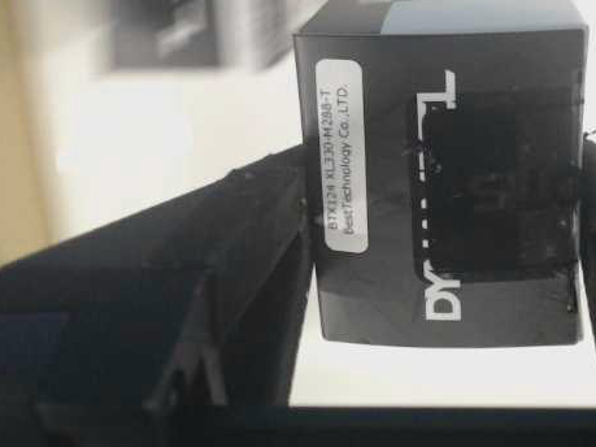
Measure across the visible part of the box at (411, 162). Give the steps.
Actual size ≈ 4.2 cm
Edges: (307, 162), (579, 162)
Size in the image = 579 - 307 = 272 px
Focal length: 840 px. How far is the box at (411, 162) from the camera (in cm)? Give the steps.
Depth = focal length * actual size / size in the image = 840 * 4.2 / 272 = 13.0 cm
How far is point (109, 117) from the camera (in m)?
0.268
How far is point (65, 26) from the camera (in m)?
0.257
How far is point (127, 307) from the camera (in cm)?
8.2
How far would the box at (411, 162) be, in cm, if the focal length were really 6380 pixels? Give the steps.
Depth = focal length * actual size / size in the image = 6380 * 4.2 / 272 = 98.5 cm
